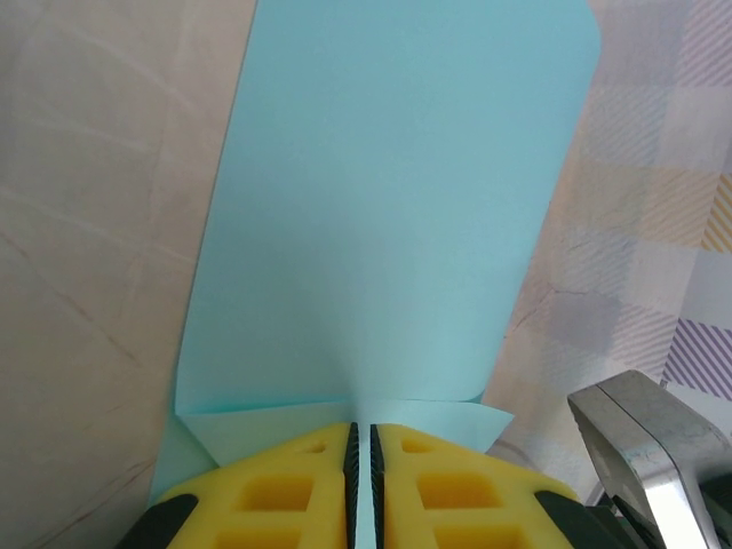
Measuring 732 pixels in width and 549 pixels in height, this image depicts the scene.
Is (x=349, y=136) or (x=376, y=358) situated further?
(x=376, y=358)

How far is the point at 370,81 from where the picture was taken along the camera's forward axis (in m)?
0.074

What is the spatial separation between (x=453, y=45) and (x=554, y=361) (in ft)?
0.480

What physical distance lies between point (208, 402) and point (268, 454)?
15mm

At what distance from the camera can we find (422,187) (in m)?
0.092

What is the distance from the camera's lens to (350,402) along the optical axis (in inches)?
3.64

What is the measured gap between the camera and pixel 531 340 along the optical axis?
16.3cm

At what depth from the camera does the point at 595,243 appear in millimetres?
190

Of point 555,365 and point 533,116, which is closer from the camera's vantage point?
point 533,116

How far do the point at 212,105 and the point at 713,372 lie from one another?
664mm

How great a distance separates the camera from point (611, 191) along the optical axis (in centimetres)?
18.7

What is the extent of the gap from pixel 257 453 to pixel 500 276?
8.4 cm

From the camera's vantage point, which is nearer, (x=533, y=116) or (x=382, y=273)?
(x=382, y=273)

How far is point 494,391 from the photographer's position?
0.149 metres

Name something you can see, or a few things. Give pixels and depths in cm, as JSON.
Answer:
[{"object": "paper", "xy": [389, 206], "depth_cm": 8.6}]

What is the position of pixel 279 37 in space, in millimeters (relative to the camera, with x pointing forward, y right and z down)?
(60, -11, -32)

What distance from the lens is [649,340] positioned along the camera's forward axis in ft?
1.208

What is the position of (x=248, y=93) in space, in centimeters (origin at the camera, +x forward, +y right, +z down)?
(5.9, -1.5, -2.4)
